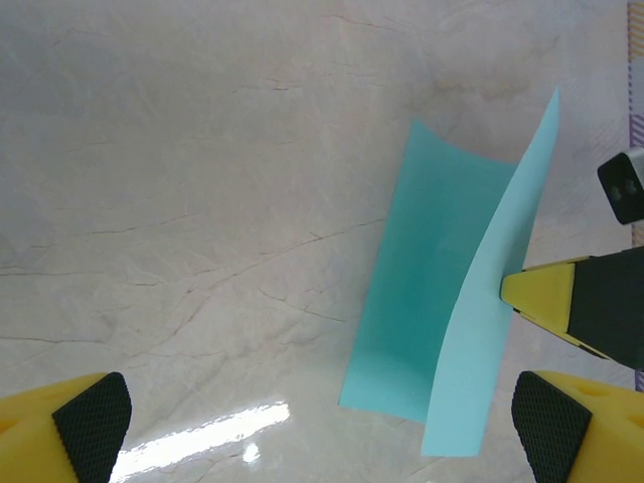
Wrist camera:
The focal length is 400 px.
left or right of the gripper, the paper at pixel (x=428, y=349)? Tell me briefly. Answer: The paper at pixel (x=428, y=349) lies to the gripper's right.
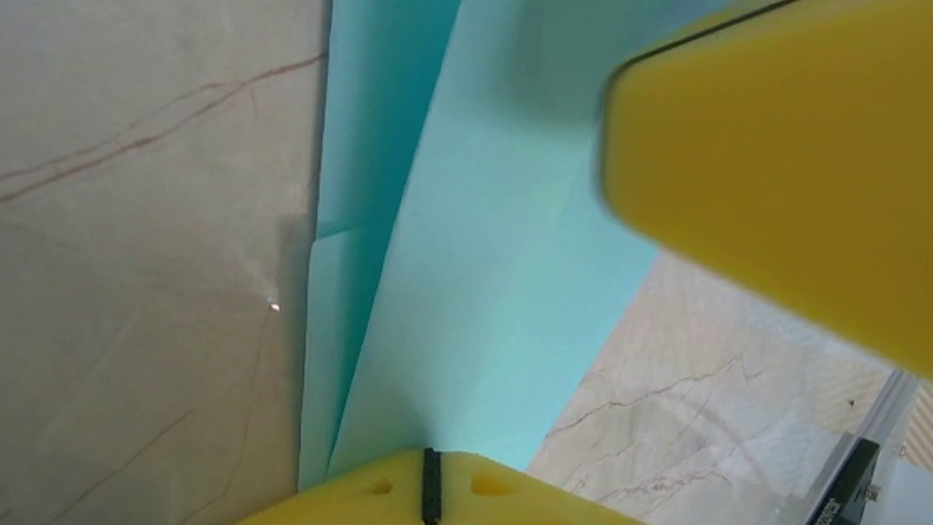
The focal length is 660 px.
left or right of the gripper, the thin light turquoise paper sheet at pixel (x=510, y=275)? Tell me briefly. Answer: The thin light turquoise paper sheet at pixel (x=510, y=275) lies to the gripper's right.
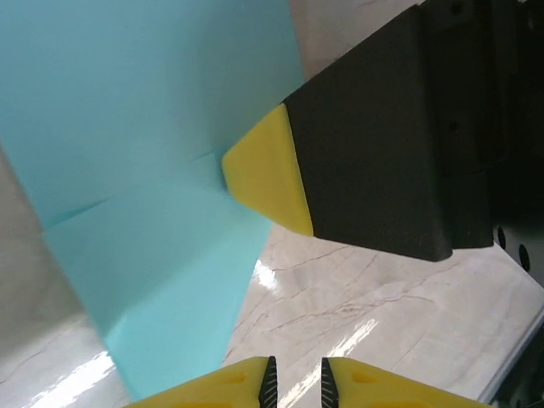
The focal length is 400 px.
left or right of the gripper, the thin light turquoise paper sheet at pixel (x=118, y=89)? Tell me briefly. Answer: The thin light turquoise paper sheet at pixel (x=118, y=89) lies to the gripper's left.
